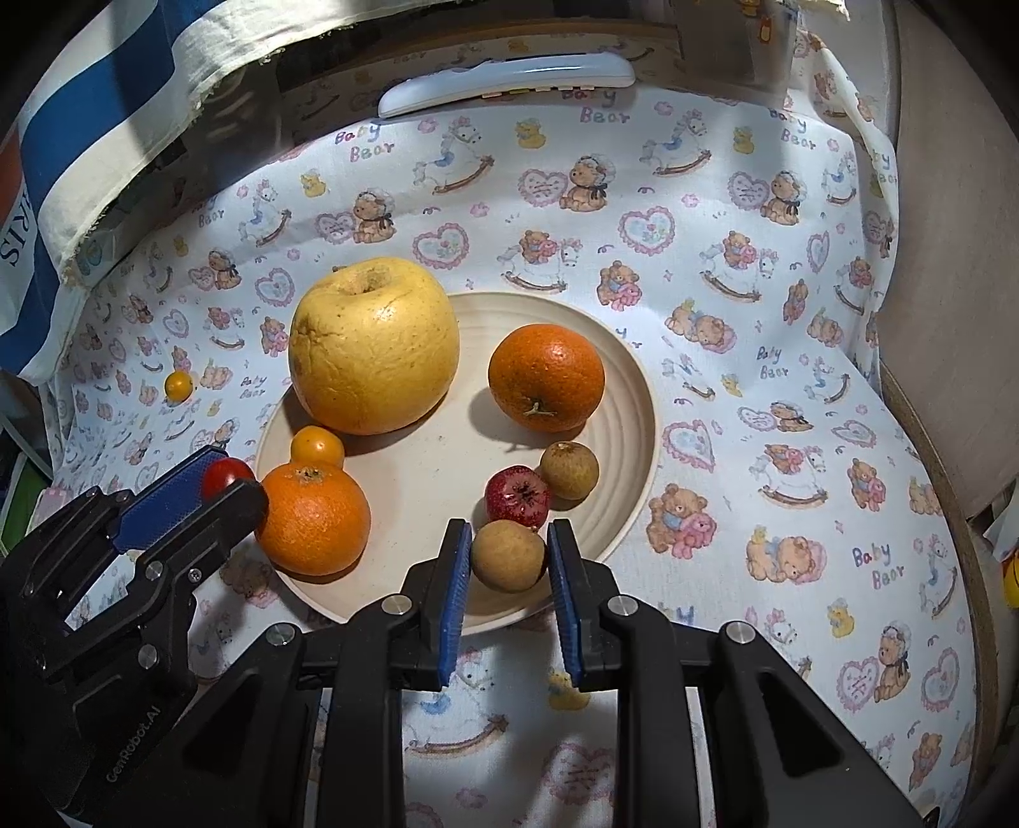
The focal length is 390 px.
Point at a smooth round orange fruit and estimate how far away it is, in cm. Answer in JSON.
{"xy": [546, 375], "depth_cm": 15.3}
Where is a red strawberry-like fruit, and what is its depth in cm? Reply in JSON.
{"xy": [518, 495], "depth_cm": 14.2}
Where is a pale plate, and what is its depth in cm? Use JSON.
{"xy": [422, 476], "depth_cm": 17.8}
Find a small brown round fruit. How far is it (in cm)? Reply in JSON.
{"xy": [507, 553], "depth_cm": 10.6}
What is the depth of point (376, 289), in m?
0.167
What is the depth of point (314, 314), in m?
0.149
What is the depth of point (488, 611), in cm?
12.6
